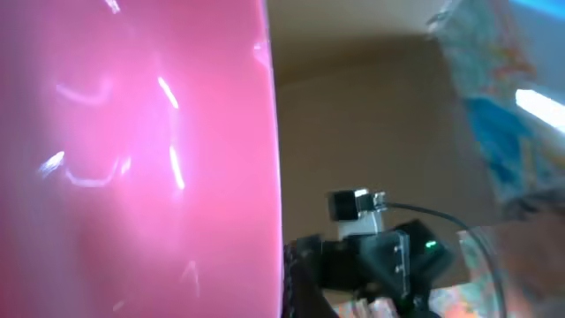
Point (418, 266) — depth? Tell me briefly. Depth: 37.3 cm.
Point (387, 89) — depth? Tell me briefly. Depth: 88.0 cm.
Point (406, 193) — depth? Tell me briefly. Depth: 82.6 cm.
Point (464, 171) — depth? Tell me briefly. Depth: 79.8 cm.
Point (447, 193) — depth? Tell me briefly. Depth: 79.9 cm.
